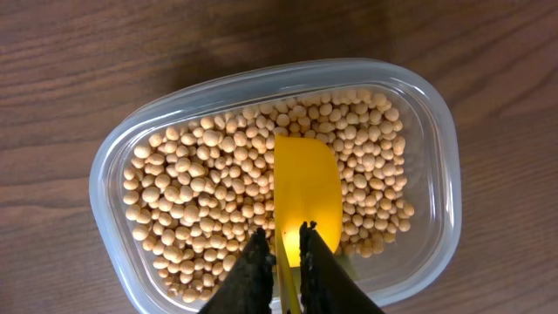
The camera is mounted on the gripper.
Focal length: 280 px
quick q: the tan beans at (200, 192) farther from cam than the spot at (539, 271)? No
For this image, determine the depth of the spot at (132, 203). Reply in plain English. Around 0.129 m.
From where the camera stands, is the spot at (386, 87) or the spot at (172, 81) closer? Reply in plain English. The nearer one is the spot at (386, 87).
Estimate depth: the spot at (116, 32). Reply in plain English. 0.172 m.
What depth would a depth sensor at the camera report for the spot at (358, 104)? Reply in plain English. The spot at (358, 104) sits about 0.140 m away.
Estimate the distance that separates the spot at (172, 81) and the spot at (227, 149). Reply in plain English. Best guess: 0.074 m.
How far is the spot at (132, 203) from the tan beans at (200, 192)? Reply in plain English. ~0.031 m
